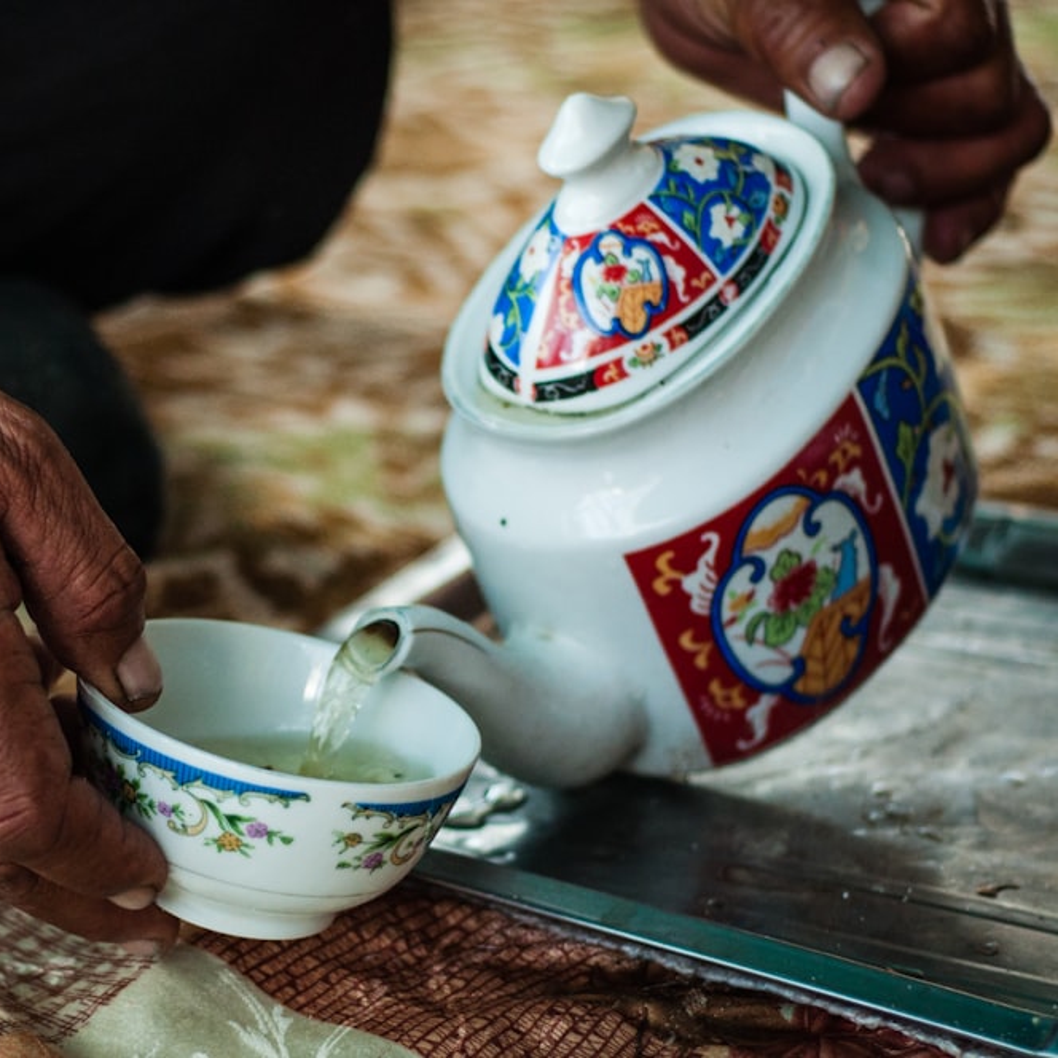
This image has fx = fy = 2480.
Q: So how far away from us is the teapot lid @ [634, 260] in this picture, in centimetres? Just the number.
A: 61.3
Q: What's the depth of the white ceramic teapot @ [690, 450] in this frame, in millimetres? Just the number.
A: 612
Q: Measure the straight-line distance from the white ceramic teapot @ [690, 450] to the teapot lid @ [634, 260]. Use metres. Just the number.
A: 0.049
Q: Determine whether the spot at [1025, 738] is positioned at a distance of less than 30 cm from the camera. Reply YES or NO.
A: NO.
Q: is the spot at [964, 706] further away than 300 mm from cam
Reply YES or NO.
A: YES.
